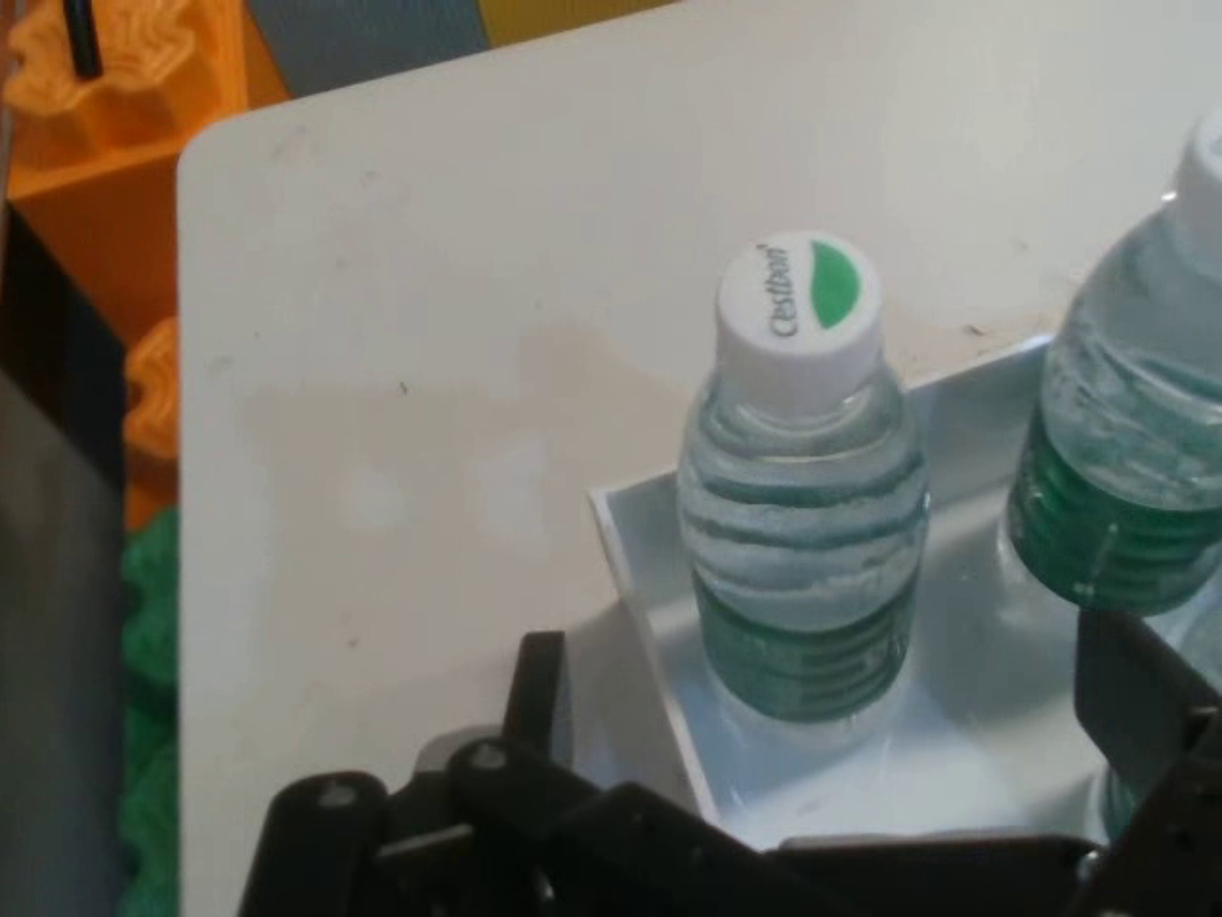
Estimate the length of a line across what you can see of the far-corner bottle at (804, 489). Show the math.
True size: about 5.9 cm
Opposite edges: (676, 489), (928, 489)
Size in the image = 928 - 676 = 252 px
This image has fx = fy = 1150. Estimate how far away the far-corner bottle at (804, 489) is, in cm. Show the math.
Depth = focal length * true size / size in the image = 1150 * 5.9 / 252 = 26.9 cm
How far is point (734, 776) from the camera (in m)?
0.356
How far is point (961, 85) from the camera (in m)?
0.511
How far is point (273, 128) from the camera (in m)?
0.555
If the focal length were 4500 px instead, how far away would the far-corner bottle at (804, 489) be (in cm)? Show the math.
Depth = focal length * true size / size in the image = 4500 * 5.9 / 252 = 105.4 cm
